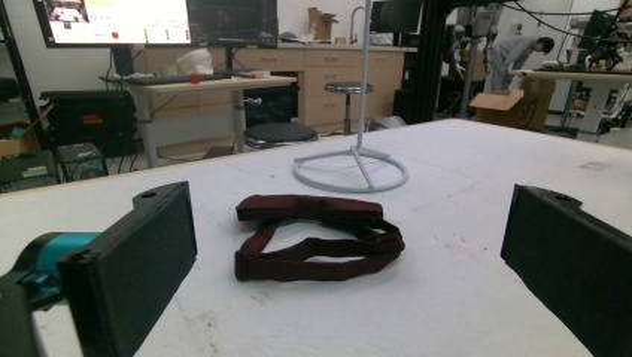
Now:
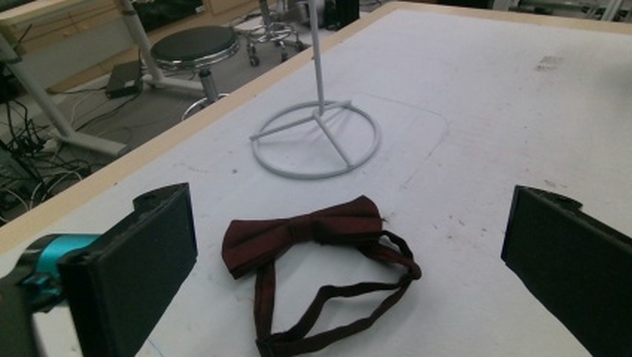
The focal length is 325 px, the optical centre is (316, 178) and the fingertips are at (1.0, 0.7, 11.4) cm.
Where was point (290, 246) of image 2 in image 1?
[296, 220]
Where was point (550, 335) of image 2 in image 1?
[532, 330]
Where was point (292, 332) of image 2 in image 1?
[268, 254]
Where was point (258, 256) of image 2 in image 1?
[265, 208]
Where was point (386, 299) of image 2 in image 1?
[363, 259]
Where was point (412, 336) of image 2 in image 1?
[380, 297]
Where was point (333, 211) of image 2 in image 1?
[340, 198]
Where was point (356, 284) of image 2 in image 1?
[339, 240]
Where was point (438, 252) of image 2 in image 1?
[432, 252]
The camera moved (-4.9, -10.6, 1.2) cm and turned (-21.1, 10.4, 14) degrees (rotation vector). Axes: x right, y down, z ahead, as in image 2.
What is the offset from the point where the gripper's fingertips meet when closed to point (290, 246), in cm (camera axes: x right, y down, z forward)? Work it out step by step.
Same point in image 1: (296, 220)
Lens distortion: small
Corrected for the turn = (296, 220) rotated by (21.1, -10.4, -14) degrees = (231, 110)
Disparity in y = 110 − 246 = -136 px
Pixels from centre = 110 − 178 = -68 px
Depth = (focal length × move down − pixels from centre × move ahead) / disparity = (325 × (-10.6) − (-68) × 1.2) / (-136) = (-3445 − (-81.6)) / (-136) = -3363.4 / (-136) = 24.7 cm
Right of the camera = (x − centre x) × depth / focal length = (290 − 316) × 24.7 / 325 = -2.0 cm
Down from the camera = (y − centre y) × depth / focal length = (246 − 178) × 24.7 / 325 = 5.2 cm
Offset = (right, down, depth) − fingertips = (-2.0, 5.2, 24.7) − (1.0, 0.7, 11.4) = (-3.0, 4.5, 13.3) cm
Is that point where the fingertips would close? no
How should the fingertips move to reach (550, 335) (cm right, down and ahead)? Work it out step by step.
Same point in image 1: (532, 330)
Lens distortion: small
Corrected for the turn = (532, 330) rotated by (21.1, -10.4, -14) degrees = (457, 154)
Disparity in y = 154 − 335 = -181 px
Pixels from centre = 154 − 178 = -24 px
Depth = (focal length × move down − pixels from centre × move ahead) / disparity = (325 × (-10.6) − (-24) × 1.2) / (-181) = (-3445 − (-28.8)) / (-181) = -3416.2 / (-181) = 18.9 cm
Right of the camera ≈ 13.8 cm
Down from the camera ≈ 9.2 cm
Offset = (right, down, depth) − fingertips = (13.8, 9.2, 18.9) − (1.0, 0.7, 11.4) = (12.8, 8.5, 7.5) cm
Is that point where the fingertips would close? no
